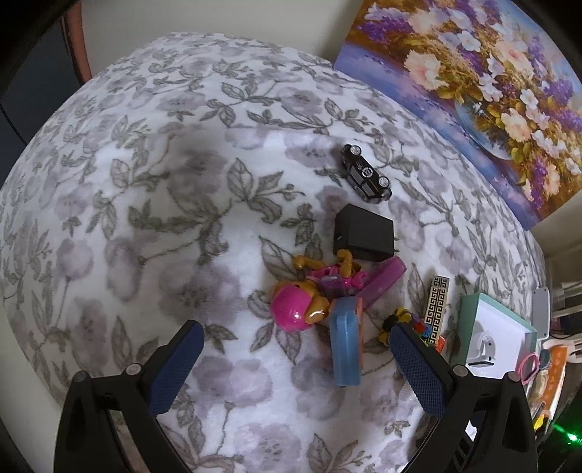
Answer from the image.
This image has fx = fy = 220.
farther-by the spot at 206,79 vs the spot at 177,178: 5 cm.
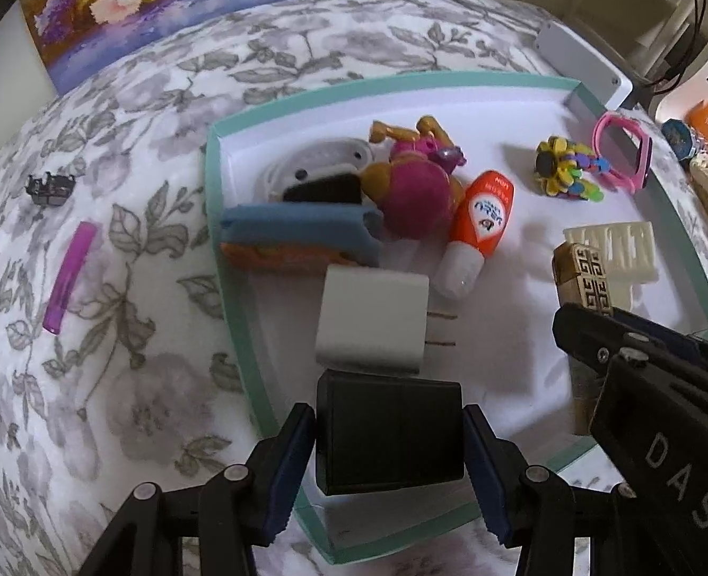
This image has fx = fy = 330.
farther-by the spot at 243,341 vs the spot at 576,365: 3 cm.
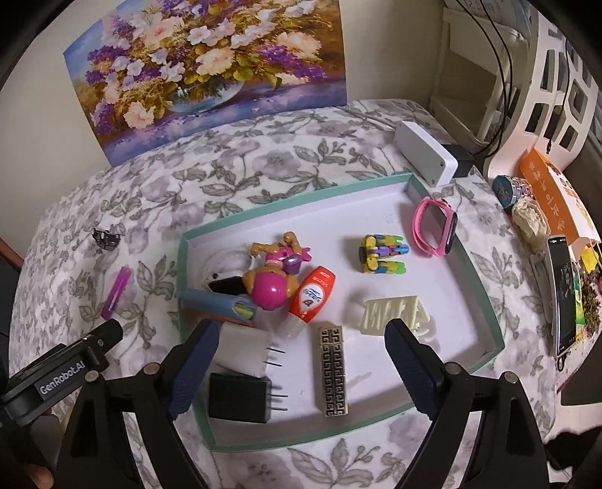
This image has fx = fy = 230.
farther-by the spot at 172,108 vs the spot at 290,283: 15 cm.
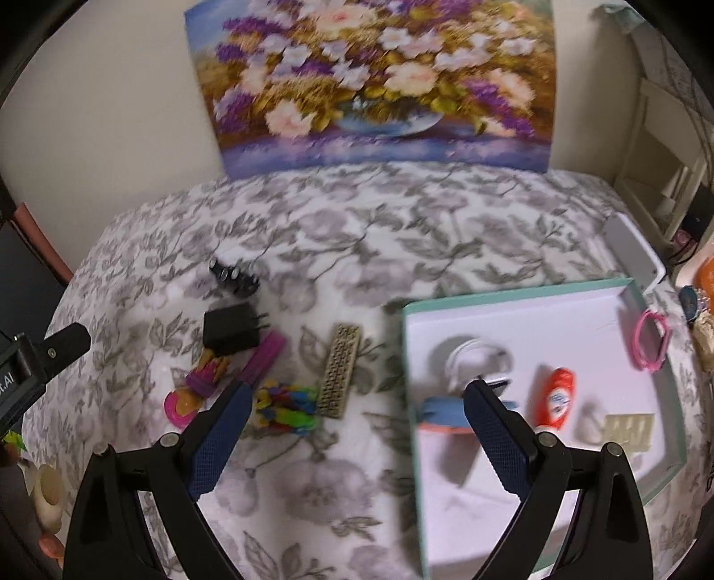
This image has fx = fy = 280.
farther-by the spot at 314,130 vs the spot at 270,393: 18 cm.
